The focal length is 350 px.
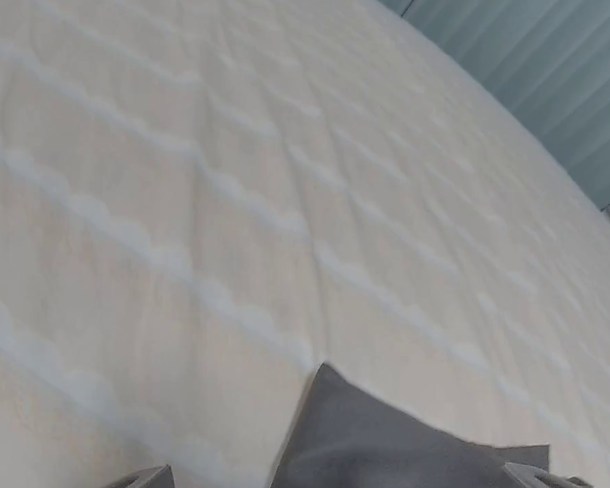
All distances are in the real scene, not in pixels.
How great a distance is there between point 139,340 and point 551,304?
46.5cm

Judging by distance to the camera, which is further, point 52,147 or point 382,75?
point 382,75

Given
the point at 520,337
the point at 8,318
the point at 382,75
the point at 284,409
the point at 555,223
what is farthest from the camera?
the point at 555,223

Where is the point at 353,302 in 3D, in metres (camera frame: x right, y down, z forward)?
(0.032, 0.038, 0.230)

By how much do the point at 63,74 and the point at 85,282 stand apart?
0.175 metres

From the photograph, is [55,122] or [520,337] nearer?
[55,122]

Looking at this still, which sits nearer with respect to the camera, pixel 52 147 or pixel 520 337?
pixel 52 147

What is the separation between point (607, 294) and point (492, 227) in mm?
446

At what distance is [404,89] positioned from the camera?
0.540m

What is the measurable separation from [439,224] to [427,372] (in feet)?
0.559

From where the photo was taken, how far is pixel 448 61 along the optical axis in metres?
0.988

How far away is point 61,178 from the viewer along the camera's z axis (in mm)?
180

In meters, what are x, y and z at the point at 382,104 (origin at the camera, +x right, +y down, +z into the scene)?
(0.098, -0.186, 0.452)

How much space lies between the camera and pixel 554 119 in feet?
4.178

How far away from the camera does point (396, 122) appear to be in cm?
43.9

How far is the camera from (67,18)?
0.265 metres

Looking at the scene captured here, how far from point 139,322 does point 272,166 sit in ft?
0.510

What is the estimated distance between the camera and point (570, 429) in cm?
27.0

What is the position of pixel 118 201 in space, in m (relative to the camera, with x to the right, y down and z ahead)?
(-0.104, -0.026, 0.189)

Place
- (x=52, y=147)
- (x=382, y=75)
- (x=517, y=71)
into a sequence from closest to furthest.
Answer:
(x=52, y=147), (x=382, y=75), (x=517, y=71)

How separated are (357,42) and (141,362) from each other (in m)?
0.618

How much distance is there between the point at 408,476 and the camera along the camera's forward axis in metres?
0.154

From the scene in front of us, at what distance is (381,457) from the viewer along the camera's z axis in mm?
157
